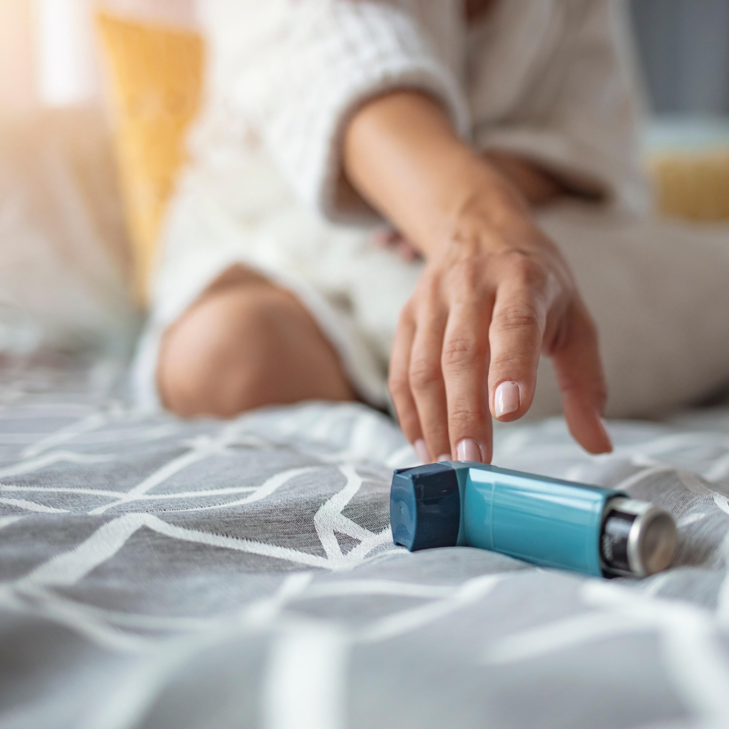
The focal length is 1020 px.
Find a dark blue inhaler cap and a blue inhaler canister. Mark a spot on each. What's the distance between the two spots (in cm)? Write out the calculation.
Dark blue inhaler cap: at (426, 507), depth: about 29.9 cm
Blue inhaler canister: at (530, 518), depth: about 28.9 cm
Gap across the image: about 3.0 cm
Depth gap = 29.9 - 28.9 = 1.0 cm
Distance = sqrt(gap across the image^2 + depth gap^2) = sqrt(3.0^2 + 1.0^2) = 3.2 cm
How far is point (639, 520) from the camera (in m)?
0.273
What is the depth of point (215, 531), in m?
0.303
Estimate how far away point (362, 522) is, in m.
0.319
